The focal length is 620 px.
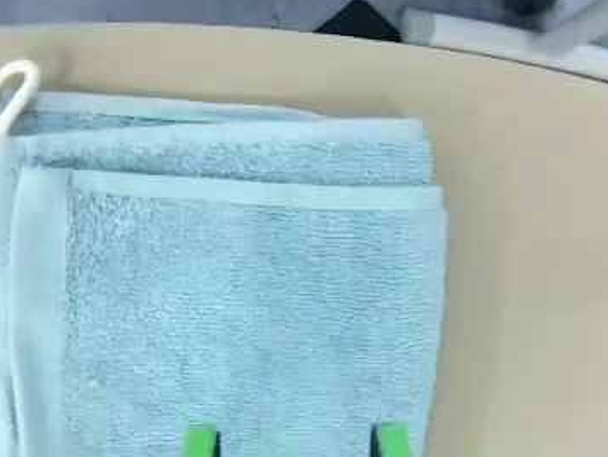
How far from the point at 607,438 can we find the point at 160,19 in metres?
1.063

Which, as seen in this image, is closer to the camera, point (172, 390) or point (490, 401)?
point (172, 390)

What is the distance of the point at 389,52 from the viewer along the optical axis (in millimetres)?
227

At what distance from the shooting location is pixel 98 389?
0.665ft

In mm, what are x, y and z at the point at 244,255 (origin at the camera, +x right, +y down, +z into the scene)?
(-20, 9, 208)

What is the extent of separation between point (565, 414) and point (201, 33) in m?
0.209

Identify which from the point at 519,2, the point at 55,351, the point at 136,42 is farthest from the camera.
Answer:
the point at 519,2

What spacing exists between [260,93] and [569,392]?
0.170 m

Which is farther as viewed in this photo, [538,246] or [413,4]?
[413,4]

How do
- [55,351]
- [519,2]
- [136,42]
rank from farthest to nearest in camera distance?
[519,2] > [136,42] > [55,351]

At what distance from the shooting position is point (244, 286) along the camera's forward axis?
0.208 meters

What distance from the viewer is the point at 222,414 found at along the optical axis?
0.682ft

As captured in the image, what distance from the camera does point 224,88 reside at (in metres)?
0.228

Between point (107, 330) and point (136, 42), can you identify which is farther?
point (136, 42)

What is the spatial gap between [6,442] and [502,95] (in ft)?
0.759

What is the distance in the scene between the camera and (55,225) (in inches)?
8.19

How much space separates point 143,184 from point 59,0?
107.3 centimetres

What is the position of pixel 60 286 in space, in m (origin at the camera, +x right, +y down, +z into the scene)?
(-0.085, 0.019, 0.206)

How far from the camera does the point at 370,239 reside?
8.20 inches

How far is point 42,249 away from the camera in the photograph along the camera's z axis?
207mm

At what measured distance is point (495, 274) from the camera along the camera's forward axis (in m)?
0.231

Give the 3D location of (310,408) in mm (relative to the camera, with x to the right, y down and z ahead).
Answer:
(2, 62, 209)

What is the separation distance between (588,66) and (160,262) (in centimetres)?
101.8
